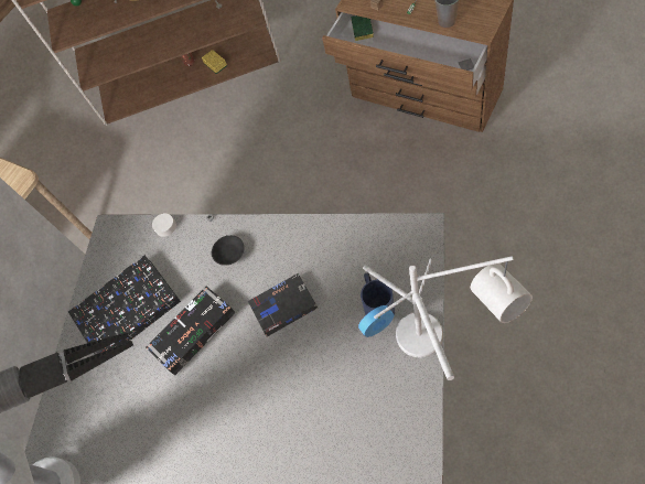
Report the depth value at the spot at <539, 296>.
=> about 212 centimetres
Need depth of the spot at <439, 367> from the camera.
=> about 130 centimetres
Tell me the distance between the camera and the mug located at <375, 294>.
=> about 134 centimetres
